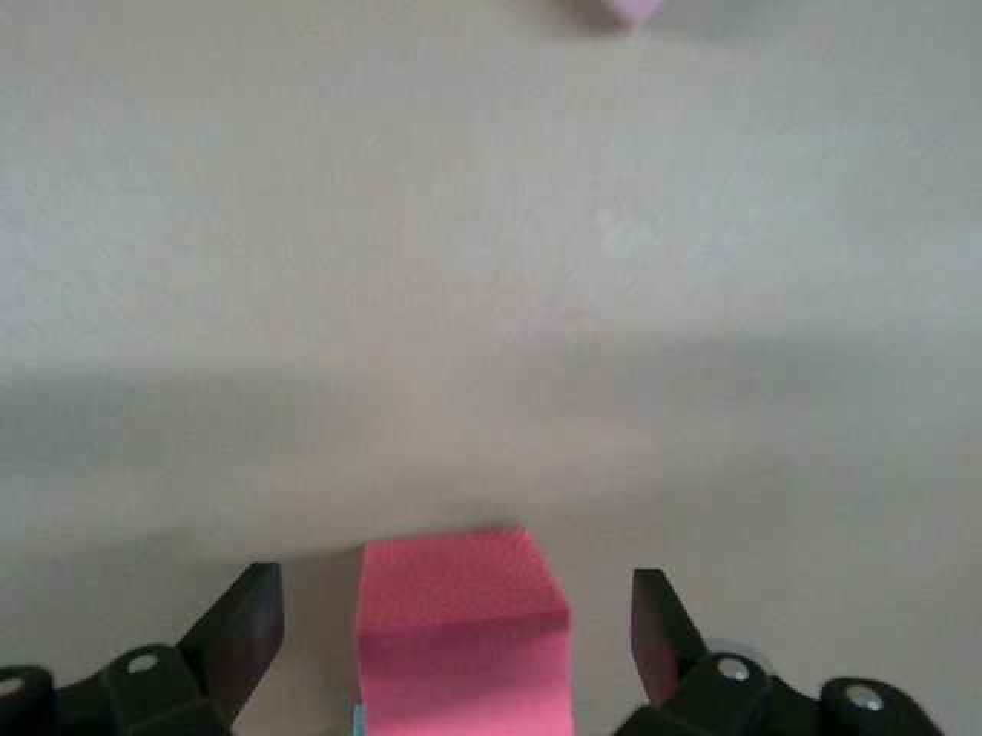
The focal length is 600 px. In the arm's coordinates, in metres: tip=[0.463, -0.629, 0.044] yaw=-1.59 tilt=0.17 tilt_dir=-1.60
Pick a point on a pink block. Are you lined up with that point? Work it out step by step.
Pink block: at (462, 627)
Spot straight below the gripper: (457, 594)
Offset right in the picture ≈ 0.000 m
Offset up in the picture ≈ -0.005 m
Picture right, in the arm's axes = (cos(yaw), sin(yaw)) = (cos(-1.59), sin(-1.59)) = (-0.019, -1.000)
Picture up, in the arm's axes = (-sin(yaw), cos(yaw)) = (1.000, -0.019)
Move = offset right × picture right + offset up × picture up = 0.000 × (-0.019, -1.000) + (-0.005) × (1.000, -0.019) = (-0.005, 0.000) m
New position = tip + move = (0.463, -0.629) + (-0.005, 0.000) = (0.458, -0.629) m
Distance to move = √((-0.005)² + 0.000²) = 0.005 m
Lined up (within 0.02 m)? 0.005 < 0.02, so yes
